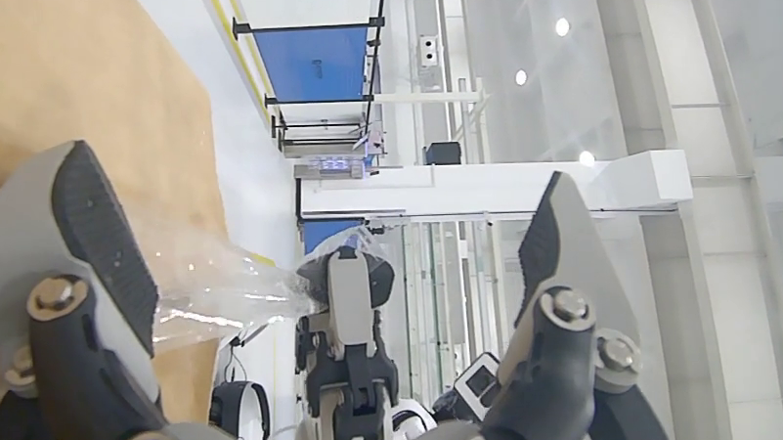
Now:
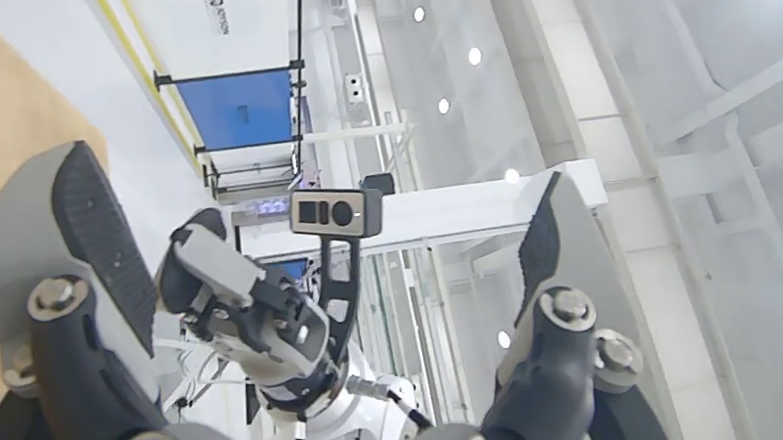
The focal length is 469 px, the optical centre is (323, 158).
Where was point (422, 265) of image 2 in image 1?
[480, 239]
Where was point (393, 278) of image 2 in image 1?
[447, 247]
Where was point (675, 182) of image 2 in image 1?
[772, 185]
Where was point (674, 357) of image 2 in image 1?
[741, 369]
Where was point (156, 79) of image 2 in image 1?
[235, 27]
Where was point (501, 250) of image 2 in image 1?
hidden
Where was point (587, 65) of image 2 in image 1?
[692, 46]
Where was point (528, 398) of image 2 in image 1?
on the gripper
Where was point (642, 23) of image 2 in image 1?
[761, 6]
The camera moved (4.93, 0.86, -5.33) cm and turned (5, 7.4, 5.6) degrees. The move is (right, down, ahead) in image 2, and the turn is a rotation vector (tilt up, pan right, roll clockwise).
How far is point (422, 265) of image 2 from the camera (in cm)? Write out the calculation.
Match in image 1: (480, 239)
Lens distortion: small
Without the rotation = (480, 239) rotated by (-5, -7.4, -5.6) degrees = (426, 266)
Shift in x = 426 − 422 = 4 px, too small to triangulate
Depth by eye ≈ 696.5 cm
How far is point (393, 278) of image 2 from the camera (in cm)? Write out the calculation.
Match in image 1: (447, 247)
Lens distortion: small
Without the rotation = (447, 247) rotated by (-5, -7.4, -5.6) degrees = (396, 278)
Shift in x = 396 − 393 = 3 px, too small to triangulate
Depth by eye ≈ 702.0 cm
